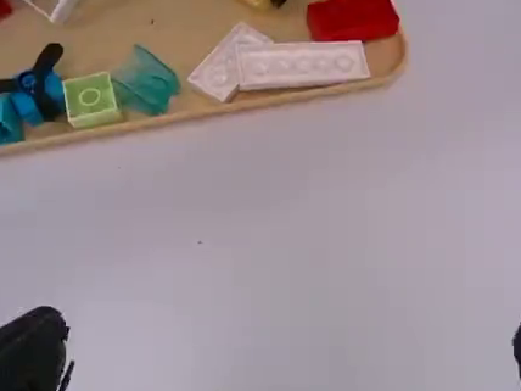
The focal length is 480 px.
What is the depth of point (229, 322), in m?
0.291
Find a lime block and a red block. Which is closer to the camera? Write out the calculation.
Lime block: pixel (93, 100), depth ≈ 32.0 cm
Red block: pixel (353, 14), depth ≈ 36.2 cm
Comparison: 32.0 < 36.2
Closer: lime block
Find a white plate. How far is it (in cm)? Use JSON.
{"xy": [301, 66], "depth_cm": 34.5}
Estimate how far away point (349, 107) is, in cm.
35.7
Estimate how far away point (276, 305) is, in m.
0.297
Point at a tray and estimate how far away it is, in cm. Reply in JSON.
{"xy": [264, 100], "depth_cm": 34.3}
